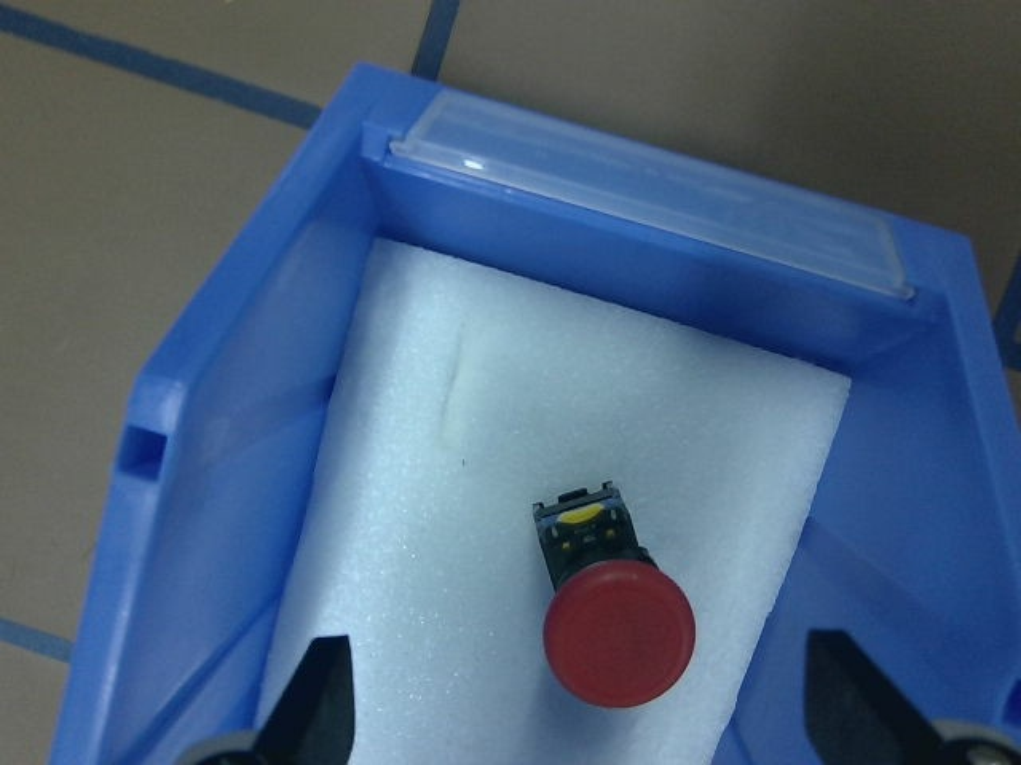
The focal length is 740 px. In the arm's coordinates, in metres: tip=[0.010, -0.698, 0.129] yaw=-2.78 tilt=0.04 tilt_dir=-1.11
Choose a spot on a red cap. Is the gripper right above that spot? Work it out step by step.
Red cap: pixel (618, 633)
Spot straight below the gripper: (566, 610)
Error right in the image ≈ 0.013 m
Error up in the image ≈ -0.006 m
Image right, in the arm's axes = (cos(yaw), sin(yaw)) = (cos(-2.78), sin(-2.78)) = (-0.935, -0.354)
Image up, in the arm's axes = (-sin(yaw), cos(yaw)) = (0.354, -0.935)
Move = error right × image right + error up × image up = 0.013 × (-0.935, -0.354) + (-0.006) × (0.354, -0.935) = (-0.014, 0.001) m
Target = tip + move = (0.010, -0.698) + (-0.014, 0.001) = (-0.004, -0.697) m
Length of the move = √((-0.014)² + 0.001²) = 0.014 m
Lined up (within 0.02 m)? 0.014 < 0.02, so yes
